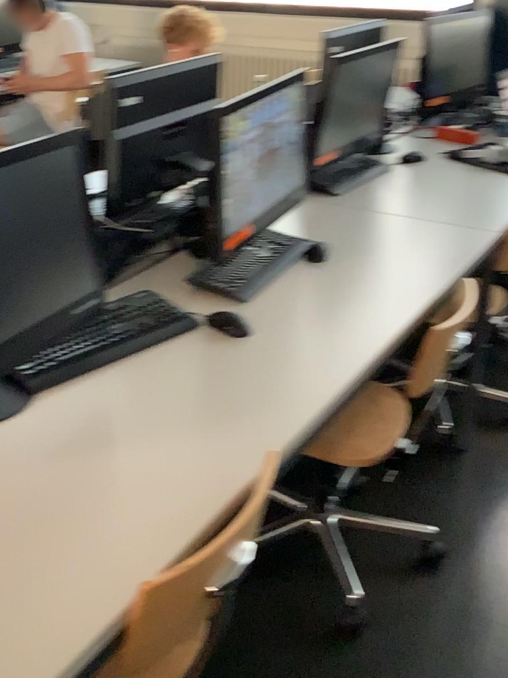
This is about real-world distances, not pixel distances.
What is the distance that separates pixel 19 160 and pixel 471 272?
1.26 metres

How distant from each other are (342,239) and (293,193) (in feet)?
0.68

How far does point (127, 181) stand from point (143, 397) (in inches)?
41.2

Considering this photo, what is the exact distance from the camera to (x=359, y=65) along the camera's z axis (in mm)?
2785

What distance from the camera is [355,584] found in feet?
7.29

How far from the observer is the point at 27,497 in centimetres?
137

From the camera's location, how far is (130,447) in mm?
1517

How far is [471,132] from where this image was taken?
11.9ft

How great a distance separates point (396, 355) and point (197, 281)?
0.55 m

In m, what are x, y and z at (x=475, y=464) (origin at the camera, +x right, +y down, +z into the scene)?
(0.68, 0.38, 2.82)

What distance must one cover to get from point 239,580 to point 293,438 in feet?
0.94

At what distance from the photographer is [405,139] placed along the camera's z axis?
3.51 m

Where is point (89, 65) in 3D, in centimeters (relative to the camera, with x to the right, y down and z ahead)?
(-92, -154, 483)

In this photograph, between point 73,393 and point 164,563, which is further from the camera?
point 73,393

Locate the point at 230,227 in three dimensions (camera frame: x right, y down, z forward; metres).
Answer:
(-0.06, -0.27, 2.11)

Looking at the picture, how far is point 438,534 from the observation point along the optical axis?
2.48 metres

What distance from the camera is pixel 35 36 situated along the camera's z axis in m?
4.66

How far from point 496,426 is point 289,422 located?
5.09ft

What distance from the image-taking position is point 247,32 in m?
3.22
